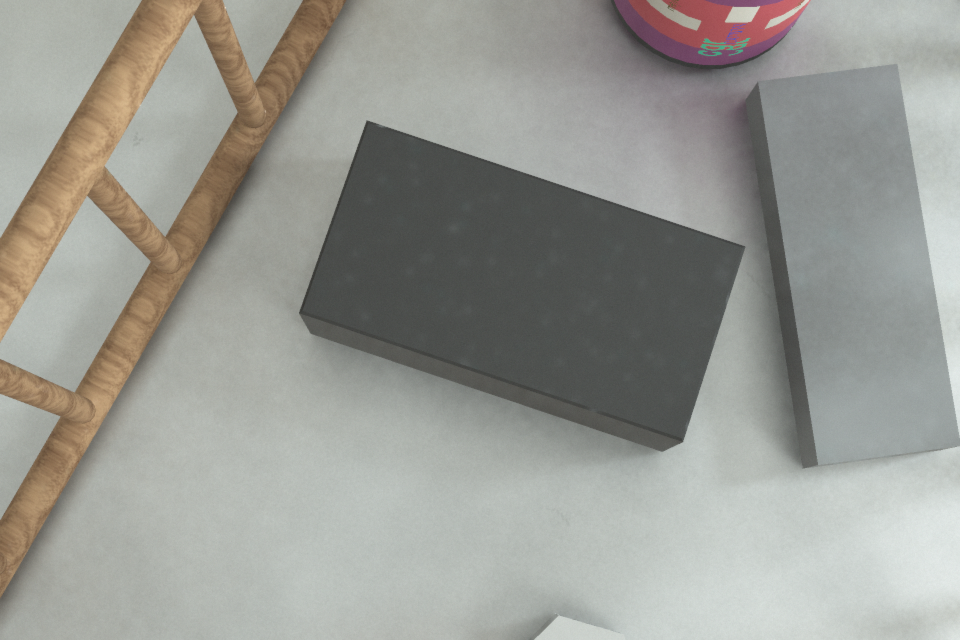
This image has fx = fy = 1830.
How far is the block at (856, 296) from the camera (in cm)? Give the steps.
True span ~ 10.9 cm
Endpoints: (822, 73), (881, 457)
Span in the image = sqrt((881 - 822)**2 + (457 - 73)**2) = 389 px
Depth = focal length * true span / span in the image = 1830 * 10.9 / 389 = 51.3 cm
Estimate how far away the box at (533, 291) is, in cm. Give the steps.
True span ~ 10.6 cm
Endpoints: (330, 224), (711, 351)
Span in the image = sqrt((711 - 330)**2 + (351 - 224)**2) = 402 px
Depth = focal length * true span / span in the image = 1830 * 10.6 / 402 = 48.3 cm
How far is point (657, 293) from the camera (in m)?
0.481
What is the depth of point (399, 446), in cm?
52.1
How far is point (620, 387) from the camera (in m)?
0.478
